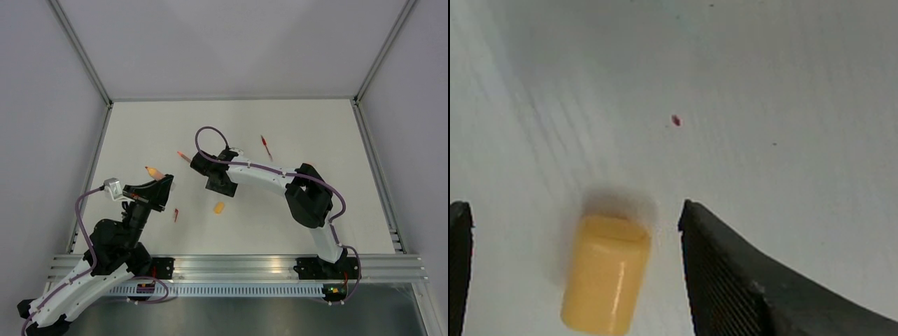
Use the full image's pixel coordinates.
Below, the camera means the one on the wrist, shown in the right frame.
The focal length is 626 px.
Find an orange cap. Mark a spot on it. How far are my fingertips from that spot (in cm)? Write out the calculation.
Where the fingertips would meet: at (574, 216), depth ~ 14.9 cm
Orange cap: at (605, 273), depth ~ 19.5 cm
Ahead = object depth - fingertip depth = 19.5 - 14.9 = 4.6 cm
Right of the fingertips ~ 0.9 cm
Down from the fingertips ~ 2.4 cm
Total distance = sqrt(ahead**2 + right**2 + down**2) = sqrt(4.6**2 + 0.9**2 + 2.4**2) = 5.3 cm
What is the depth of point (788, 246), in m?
0.203
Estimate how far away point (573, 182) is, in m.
0.199
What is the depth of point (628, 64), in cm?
18.1
